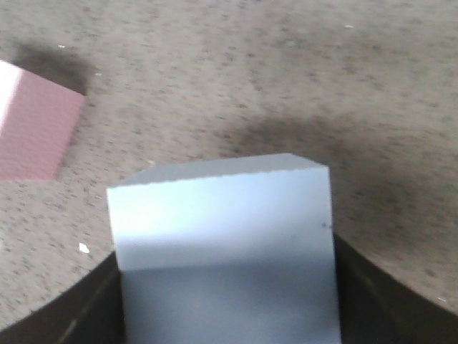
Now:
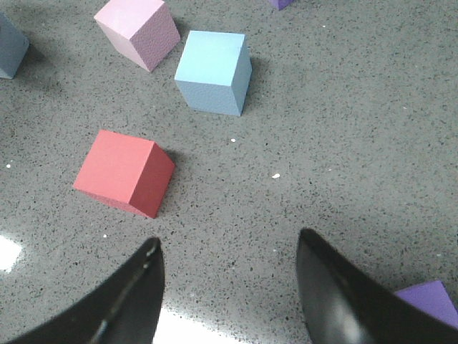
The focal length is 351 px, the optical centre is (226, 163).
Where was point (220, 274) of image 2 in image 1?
out of view
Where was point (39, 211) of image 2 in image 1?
out of view
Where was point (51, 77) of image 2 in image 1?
out of view
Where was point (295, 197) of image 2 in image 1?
out of view
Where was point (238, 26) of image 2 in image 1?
[189, 50]
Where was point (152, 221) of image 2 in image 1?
out of view
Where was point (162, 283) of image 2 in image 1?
on the gripper
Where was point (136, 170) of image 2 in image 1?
out of view
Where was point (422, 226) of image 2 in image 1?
out of view
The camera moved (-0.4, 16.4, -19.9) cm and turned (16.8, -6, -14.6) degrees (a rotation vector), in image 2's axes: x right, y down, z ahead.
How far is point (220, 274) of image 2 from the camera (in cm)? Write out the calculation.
Same point in image 1: out of view, so can't triangulate
Estimated depth ≈ 32.9 cm
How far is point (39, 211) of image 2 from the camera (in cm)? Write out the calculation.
Same point in image 1: out of view, so can't triangulate
Estimated depth ≈ 39.1 cm
